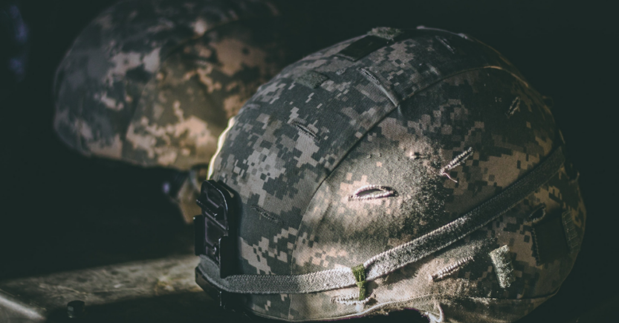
Question: Estimate the distance between the camera and the velcro patch seen at (549, 239). (in m) Tell me briefly.
Answer: 0.418 metres.

Question: How far into the scene is the spot at pixel (292, 254), counting from the camera? (in m) Tell me briefly.
Answer: It's 0.409 metres away.

Question: what depth is the military helmet seen at (392, 188) at
(in m) Tell me briefly.
Answer: Roughly 0.393 metres from the viewpoint.

